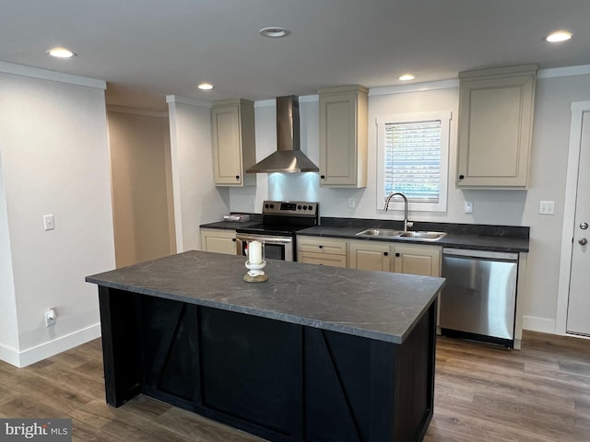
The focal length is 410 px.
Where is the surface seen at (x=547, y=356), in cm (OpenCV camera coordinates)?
(198, 107, 326)

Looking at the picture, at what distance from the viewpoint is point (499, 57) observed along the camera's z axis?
3.07m

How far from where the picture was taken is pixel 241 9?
209cm

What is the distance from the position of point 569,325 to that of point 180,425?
3.33m

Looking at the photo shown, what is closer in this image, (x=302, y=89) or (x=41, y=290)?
(x=41, y=290)

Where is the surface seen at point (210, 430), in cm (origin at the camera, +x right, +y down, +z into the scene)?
(-49, 122, 241)

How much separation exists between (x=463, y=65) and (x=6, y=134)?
3.54 meters

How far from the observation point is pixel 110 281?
7.93ft

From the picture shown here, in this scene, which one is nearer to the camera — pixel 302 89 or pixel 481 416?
pixel 481 416

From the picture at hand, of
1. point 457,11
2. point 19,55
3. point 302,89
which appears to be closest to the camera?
point 457,11

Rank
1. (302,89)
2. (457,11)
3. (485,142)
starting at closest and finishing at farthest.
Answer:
1. (457,11)
2. (485,142)
3. (302,89)

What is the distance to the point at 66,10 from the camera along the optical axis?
207 centimetres

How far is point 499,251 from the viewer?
3.30 m

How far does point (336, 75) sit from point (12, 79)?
253 centimetres

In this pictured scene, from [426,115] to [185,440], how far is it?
340 cm

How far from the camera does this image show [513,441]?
7.41 feet

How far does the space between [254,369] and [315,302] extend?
612 mm

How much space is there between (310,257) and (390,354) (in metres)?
2.50

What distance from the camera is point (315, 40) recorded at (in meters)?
2.61

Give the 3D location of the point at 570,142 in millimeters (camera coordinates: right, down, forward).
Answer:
(2324, -666, 3502)

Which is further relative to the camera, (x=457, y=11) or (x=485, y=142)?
(x=485, y=142)

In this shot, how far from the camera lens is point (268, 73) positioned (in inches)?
137

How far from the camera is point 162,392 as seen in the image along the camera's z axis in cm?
269
